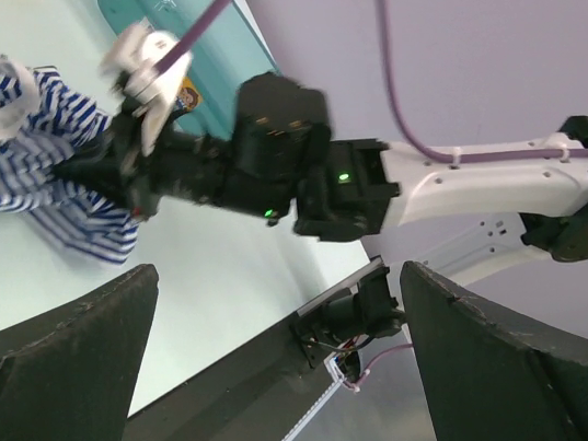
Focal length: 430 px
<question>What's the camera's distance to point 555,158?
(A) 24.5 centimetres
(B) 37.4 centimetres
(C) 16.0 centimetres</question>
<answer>B</answer>
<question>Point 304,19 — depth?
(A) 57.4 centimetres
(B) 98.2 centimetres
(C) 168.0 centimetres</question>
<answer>B</answer>
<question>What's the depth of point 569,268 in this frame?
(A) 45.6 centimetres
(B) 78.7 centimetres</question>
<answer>B</answer>
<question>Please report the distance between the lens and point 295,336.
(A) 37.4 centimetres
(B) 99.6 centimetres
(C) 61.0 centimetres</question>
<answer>C</answer>
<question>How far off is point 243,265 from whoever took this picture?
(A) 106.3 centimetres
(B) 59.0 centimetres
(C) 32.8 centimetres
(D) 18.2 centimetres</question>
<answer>B</answer>
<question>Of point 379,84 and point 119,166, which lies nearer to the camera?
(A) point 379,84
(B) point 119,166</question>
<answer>B</answer>
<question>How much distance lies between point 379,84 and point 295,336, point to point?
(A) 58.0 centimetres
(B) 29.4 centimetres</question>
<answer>A</answer>
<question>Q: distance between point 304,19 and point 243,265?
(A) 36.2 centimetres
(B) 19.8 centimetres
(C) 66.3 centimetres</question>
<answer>C</answer>
